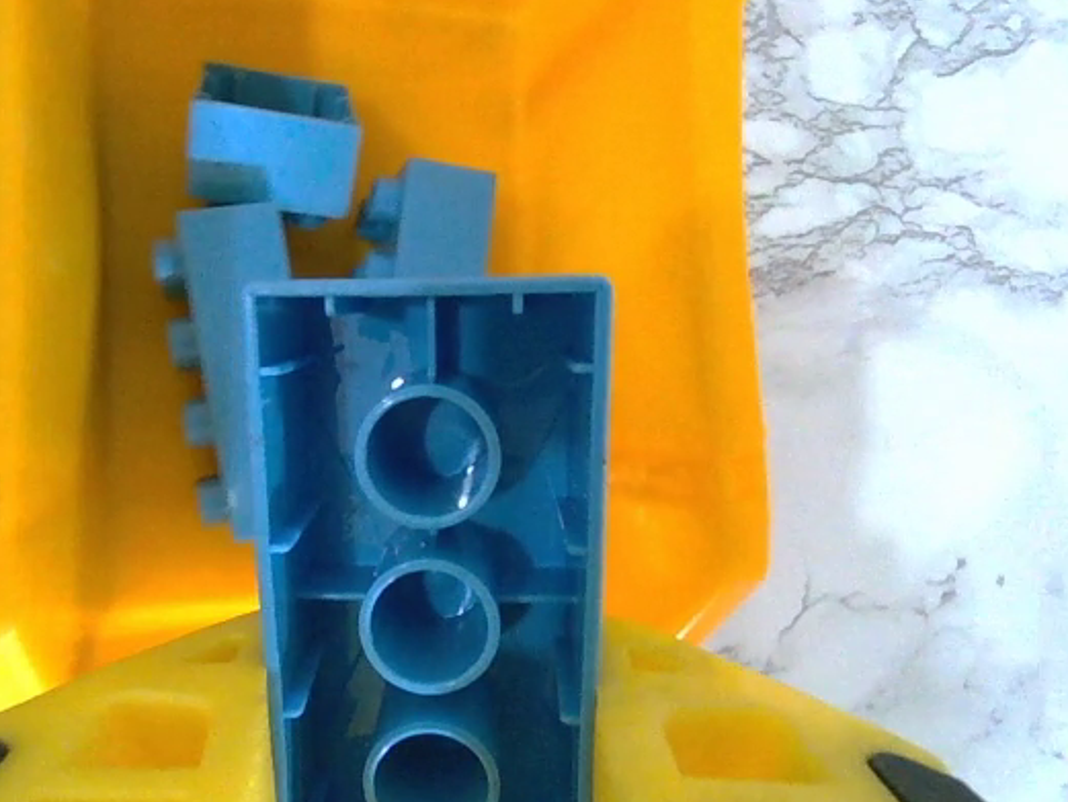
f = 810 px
Need the closer of the blue lego at <273, 138> and the yellow container at <560, 58> to the camera.
The blue lego.
How wide does the hand have to open to take the blue lego at <273, 138>? Roughly is fine.
Approx. 32 mm.
I'd like to know the distance between the blue lego at <273, 138> and the yellow container at <560, 58>. Roughly is fine.
Approx. 70 mm.
